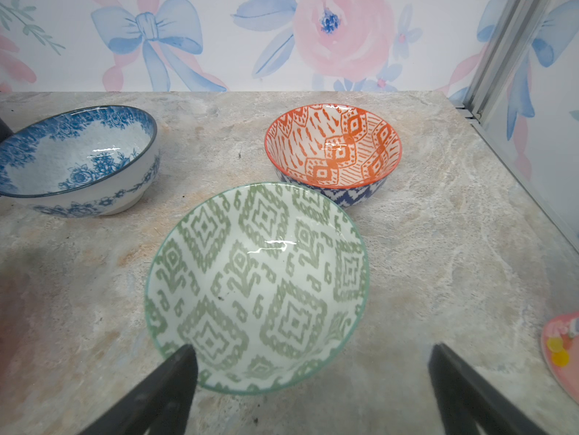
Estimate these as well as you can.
Question: How do I get my jaws over to the blue-white floral bowl @ [77, 166]? Need all three directions. Answer in centimeters. Return JSON. Use signs: + is right and up and forward.
Answer: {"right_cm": -23, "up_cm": 2, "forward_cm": 18}

